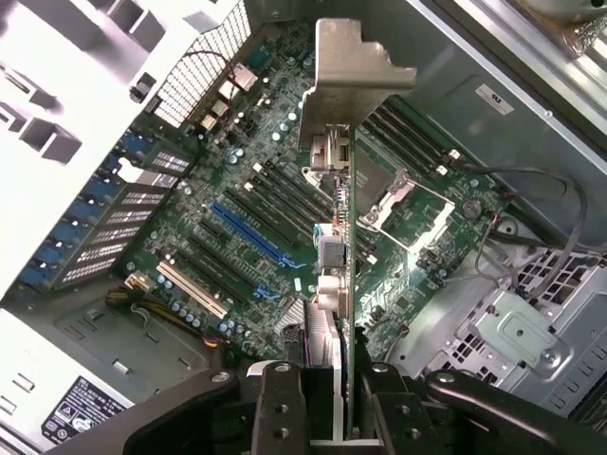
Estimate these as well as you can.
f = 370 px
1. I need the depth offset of the point at (x=49, y=154) relative to the point at (x=432, y=60), please.
A. 16.9 cm
B. 35.1 cm
C. 8.1 cm
D. 73.1 cm
C
2. Estimate the camera's range to the point at (x=235, y=286).
A. 39.6 cm
B. 83.0 cm
A
3. Let me check the distance from the point at (x=49, y=154) to the point at (x=493, y=373).
A. 47.9 cm
B. 25.6 cm
A
